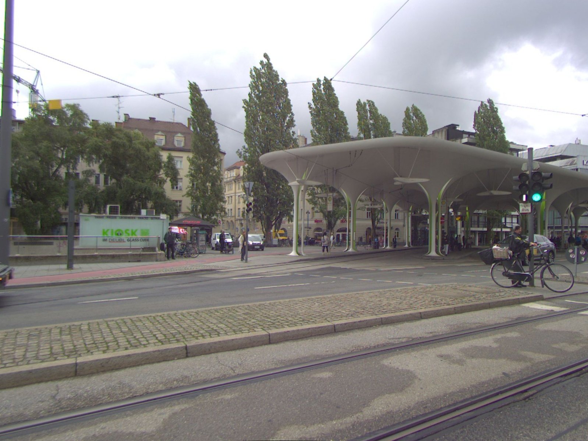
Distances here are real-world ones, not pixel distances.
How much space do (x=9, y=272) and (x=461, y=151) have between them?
858 inches

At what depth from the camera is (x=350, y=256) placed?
24.5 m

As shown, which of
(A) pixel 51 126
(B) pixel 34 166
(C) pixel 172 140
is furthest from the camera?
(C) pixel 172 140

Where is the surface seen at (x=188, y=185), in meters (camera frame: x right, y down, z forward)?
(-17.96, -5.71, 60.96)

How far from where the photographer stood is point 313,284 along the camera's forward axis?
33.1 ft

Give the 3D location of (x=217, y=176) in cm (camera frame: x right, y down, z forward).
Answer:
(-1138, -631, 5335)

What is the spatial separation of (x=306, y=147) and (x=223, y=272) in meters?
10.8

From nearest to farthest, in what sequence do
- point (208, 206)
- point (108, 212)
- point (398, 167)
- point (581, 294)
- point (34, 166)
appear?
point (581, 294), point (108, 212), point (398, 167), point (34, 166), point (208, 206)

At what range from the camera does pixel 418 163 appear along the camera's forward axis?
26296 millimetres

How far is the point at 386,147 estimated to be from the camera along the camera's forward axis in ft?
82.3

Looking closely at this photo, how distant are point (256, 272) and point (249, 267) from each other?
1.98 m

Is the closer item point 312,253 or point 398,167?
point 312,253

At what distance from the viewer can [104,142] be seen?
139 feet

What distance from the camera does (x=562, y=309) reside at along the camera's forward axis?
7.05m

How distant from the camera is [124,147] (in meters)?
44.0

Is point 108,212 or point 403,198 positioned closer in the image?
point 108,212

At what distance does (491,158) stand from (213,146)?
39262 mm

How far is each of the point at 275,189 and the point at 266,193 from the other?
1.48m

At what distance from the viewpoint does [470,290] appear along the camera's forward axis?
827 centimetres

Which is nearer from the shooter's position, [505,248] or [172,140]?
[505,248]

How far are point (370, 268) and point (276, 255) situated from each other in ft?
26.6

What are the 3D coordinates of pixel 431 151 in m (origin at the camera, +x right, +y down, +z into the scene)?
(8.86, -4.25, 23.53)

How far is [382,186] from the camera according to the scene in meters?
42.8
